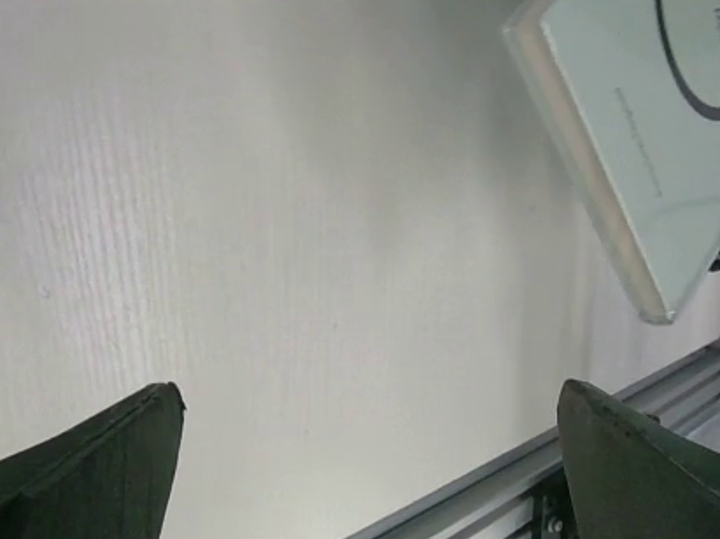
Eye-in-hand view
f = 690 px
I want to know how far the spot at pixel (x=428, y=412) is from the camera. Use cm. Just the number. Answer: 41.1
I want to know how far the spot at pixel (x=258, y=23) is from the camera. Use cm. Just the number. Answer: 28.9
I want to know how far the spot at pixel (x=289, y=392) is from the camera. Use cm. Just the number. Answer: 33.3
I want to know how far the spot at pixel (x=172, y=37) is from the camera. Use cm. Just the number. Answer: 26.5
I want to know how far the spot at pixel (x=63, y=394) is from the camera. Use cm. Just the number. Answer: 25.5
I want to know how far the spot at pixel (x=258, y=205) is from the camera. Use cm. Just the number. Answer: 30.3
